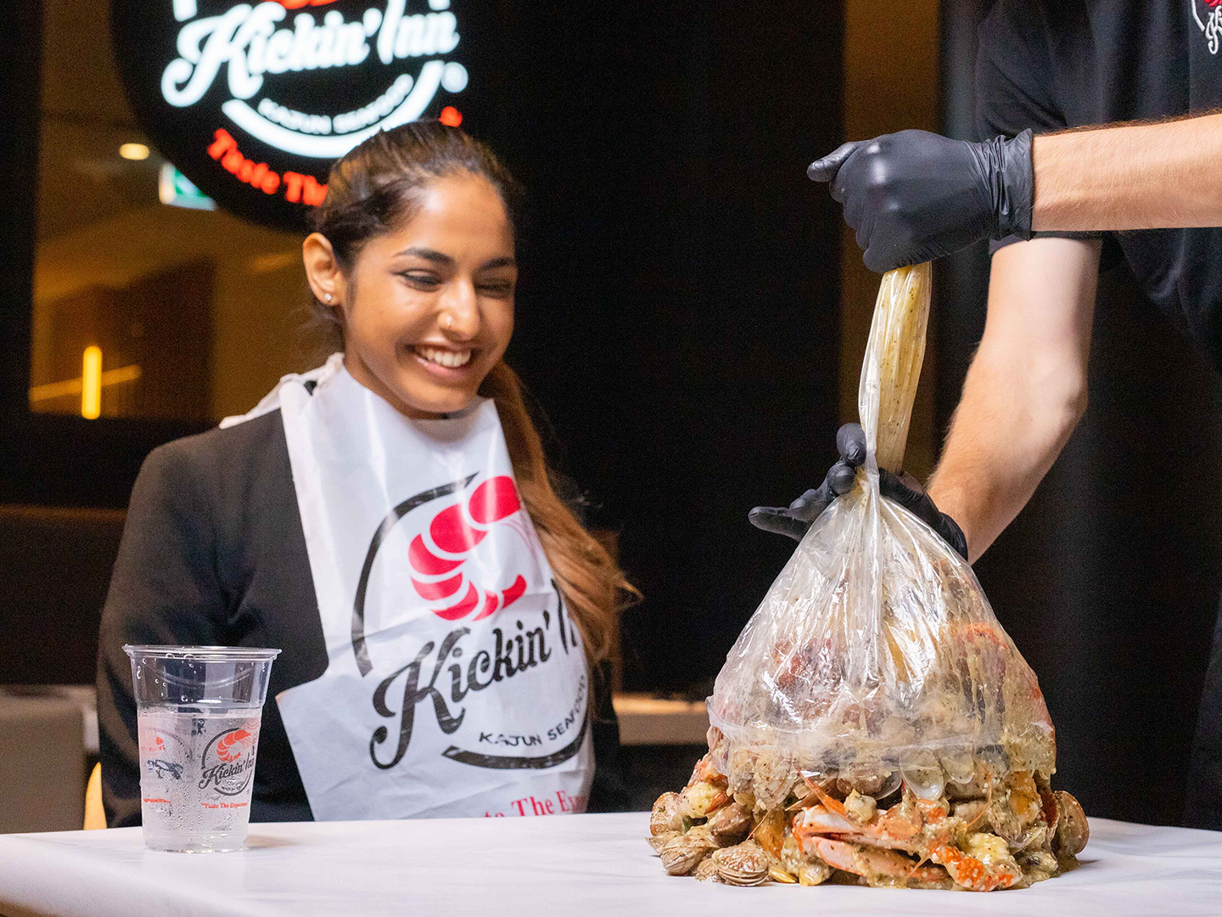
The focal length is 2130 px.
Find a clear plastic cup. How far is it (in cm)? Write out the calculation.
Position in the image: (198, 741)
Endpoints: (193, 852), (202, 646)
Size in the image = √((202 − 193)² + (852 − 646)²) = 206 px
Actual size ≈ 12.3 cm
Distance from the camera = focal length × actual size / size in the image = 2130 × 12.3 / 206 = 127.2 cm
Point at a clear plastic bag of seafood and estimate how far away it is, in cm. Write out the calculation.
Position in the image: (877, 695)
Endpoints: (871, 881), (891, 274)
Size in the image = √((891 − 871)² + (881 − 274)²) = 607 px
Actual size ≈ 34.6 cm
Distance from the camera = focal length × actual size / size in the image = 2130 × 34.6 / 607 = 121.4 cm
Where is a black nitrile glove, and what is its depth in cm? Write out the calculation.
Position in the image: (929, 193)
Endpoints: (811, 178), (1032, 188)
Size in the image = √((1032 − 811)² + (188 − 178)²) = 221 px
Actual size ≈ 13.8 cm
Distance from the camera = focal length × actual size / size in the image = 2130 × 13.8 / 221 = 133.0 cm
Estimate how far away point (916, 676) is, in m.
1.20
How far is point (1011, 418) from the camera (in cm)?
172.7
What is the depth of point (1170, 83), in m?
1.72
